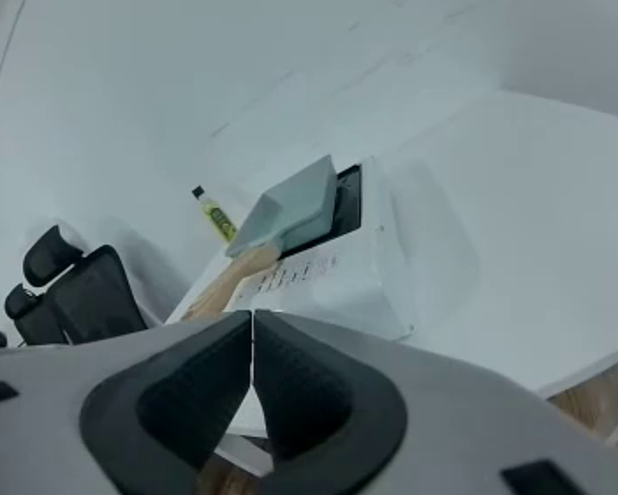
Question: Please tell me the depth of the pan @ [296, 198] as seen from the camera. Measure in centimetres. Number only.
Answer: 38.5

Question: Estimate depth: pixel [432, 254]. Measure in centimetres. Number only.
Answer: 32.7

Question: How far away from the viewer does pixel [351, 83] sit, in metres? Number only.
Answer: 0.575

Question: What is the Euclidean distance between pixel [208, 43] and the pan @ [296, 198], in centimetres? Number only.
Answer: 54.3

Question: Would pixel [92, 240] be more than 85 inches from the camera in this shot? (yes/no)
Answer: no

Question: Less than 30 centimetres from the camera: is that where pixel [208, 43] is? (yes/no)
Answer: no

